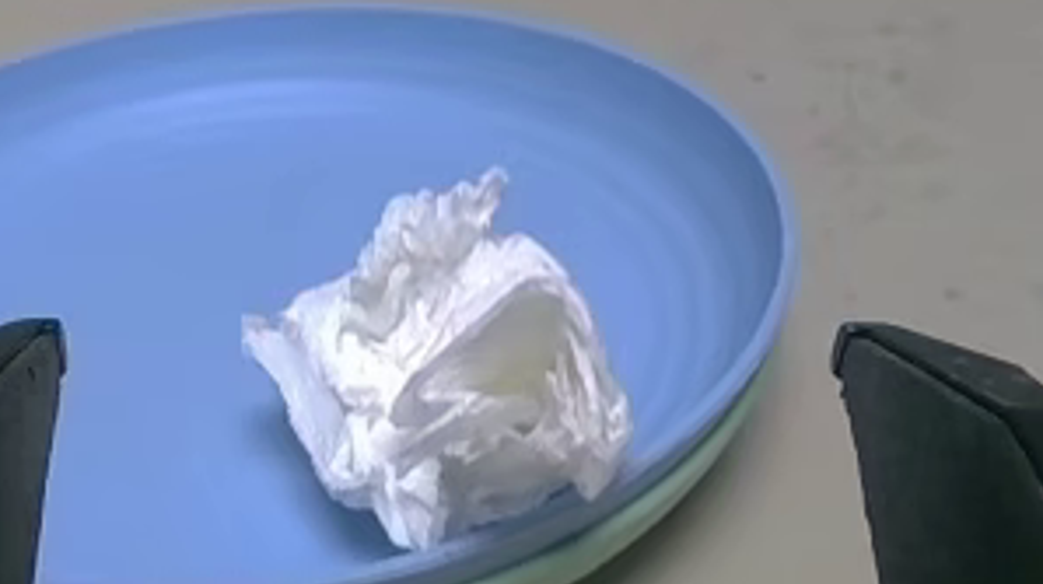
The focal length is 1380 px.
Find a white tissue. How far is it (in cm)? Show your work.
Position in the image: (442, 372)
Edges: (309, 451), (583, 297)
Apparent size = √((583 - 309)² + (451 - 297)²) = 314 px
Real size ≈ 4.4 cm
Depth = focal length × real size / apparent size = 1380 × 4.4 / 314 = 19.3 cm
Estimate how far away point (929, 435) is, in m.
0.104
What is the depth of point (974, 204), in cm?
29.7
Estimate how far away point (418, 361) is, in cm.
19.2
